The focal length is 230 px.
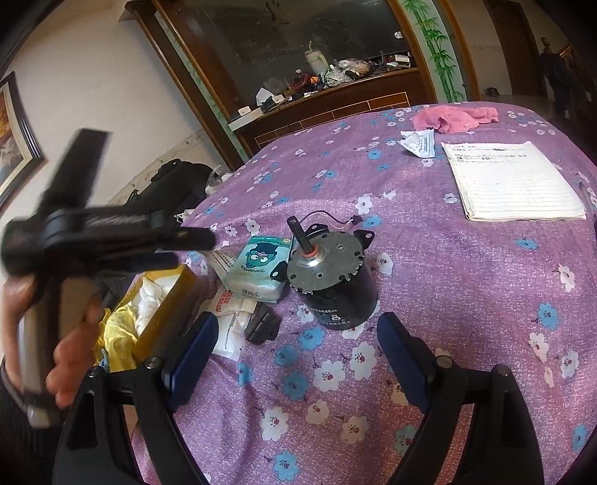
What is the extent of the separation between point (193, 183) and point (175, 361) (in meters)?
1.55

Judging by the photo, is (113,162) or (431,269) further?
(113,162)

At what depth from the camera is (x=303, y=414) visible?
0.430 ft

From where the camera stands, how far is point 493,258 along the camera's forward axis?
5.31 inches

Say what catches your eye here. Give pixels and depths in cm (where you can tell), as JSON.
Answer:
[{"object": "white wall", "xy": [96, 89]}, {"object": "dark wooden sideboard", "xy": [335, 100], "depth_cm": 98.7}]

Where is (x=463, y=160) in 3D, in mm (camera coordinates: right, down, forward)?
(230, -125, 238)

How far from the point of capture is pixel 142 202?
1.16 meters

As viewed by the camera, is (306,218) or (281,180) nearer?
(306,218)

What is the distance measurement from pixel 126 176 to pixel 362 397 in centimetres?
172.5

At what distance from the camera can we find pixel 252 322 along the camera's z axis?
19.9 centimetres

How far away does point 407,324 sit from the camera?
0.485 feet

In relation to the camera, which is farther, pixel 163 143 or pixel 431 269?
pixel 163 143

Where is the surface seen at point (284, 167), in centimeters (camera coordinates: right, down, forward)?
(-2.8, -19.3, 50.5)

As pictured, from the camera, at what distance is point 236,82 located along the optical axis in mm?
1261

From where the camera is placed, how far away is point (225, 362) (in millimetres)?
185

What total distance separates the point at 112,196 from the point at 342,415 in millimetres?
1668

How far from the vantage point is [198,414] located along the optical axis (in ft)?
0.51

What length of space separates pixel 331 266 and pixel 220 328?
13.5 centimetres
